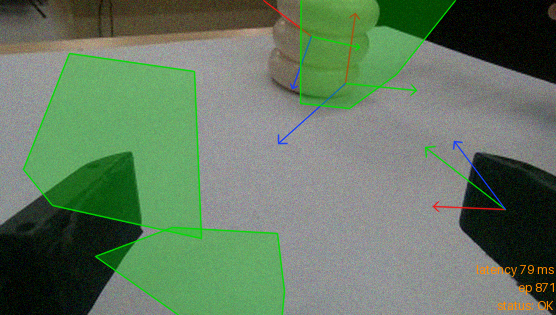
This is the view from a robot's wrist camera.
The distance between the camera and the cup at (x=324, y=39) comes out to 31.5 cm.
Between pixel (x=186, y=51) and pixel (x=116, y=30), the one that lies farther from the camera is pixel (x=116, y=30).
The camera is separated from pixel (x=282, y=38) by 33.4 cm.
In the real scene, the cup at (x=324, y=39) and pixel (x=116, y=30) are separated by 140.8 cm, point to point.
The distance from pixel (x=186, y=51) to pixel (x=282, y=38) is 14.7 cm.
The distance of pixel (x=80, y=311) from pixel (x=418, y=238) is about 19.2 cm.
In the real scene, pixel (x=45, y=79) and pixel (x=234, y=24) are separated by 148.0 cm, point to point.
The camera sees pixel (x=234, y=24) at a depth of 165.2 cm.
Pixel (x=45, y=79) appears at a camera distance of 29.9 cm.
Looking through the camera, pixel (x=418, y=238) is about 20.7 cm away.
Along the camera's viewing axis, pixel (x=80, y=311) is 6.5 cm out.
